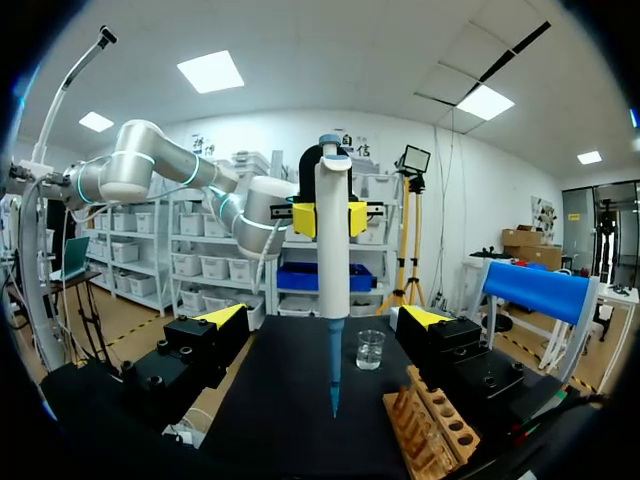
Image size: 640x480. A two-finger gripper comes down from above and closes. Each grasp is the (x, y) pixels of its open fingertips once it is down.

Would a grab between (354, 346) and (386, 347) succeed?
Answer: Yes

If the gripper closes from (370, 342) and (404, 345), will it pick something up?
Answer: No

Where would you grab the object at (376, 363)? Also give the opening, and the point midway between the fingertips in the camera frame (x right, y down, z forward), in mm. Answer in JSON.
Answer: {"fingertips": [[352, 344], [387, 347]], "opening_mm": 83, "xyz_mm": [106, 264, 435]}

